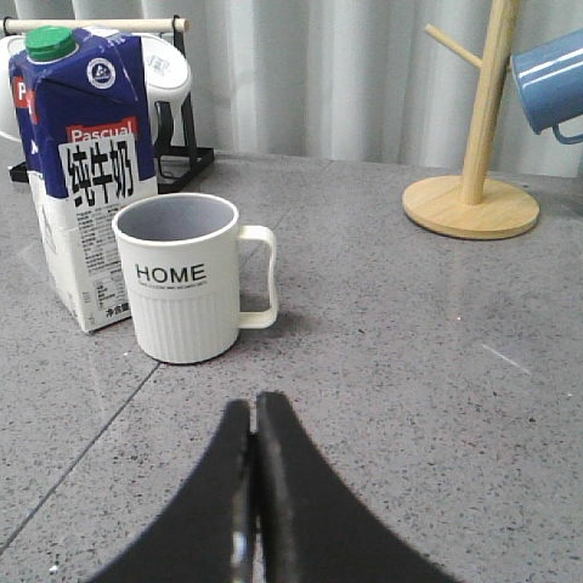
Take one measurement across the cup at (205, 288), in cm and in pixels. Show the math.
Real size ≈ 11.5 cm
Endpoints: (185, 193), (219, 354)
Size in pixels = √((219 - 185)² + (354 - 193)²) = 165 px
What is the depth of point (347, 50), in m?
0.71
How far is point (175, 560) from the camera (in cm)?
6.5
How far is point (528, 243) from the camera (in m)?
0.55
